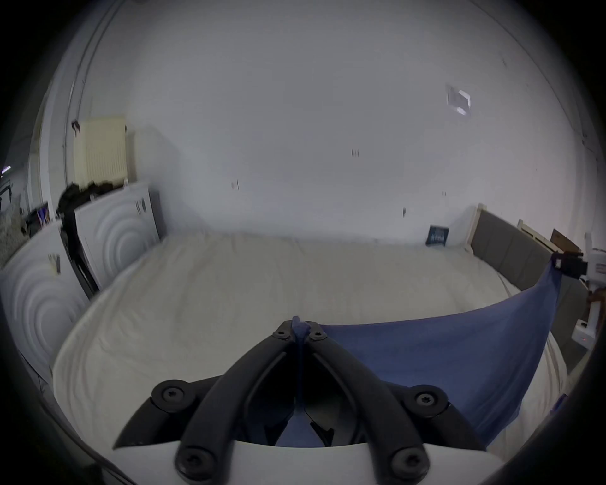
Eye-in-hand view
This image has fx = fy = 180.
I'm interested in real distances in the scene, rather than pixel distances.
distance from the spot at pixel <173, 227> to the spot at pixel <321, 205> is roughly 105.3cm
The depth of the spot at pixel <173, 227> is 108.4cm.
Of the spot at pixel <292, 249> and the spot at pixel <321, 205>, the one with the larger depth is the spot at pixel <321, 205>.
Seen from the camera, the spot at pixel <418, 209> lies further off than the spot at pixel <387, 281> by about 28.8cm.
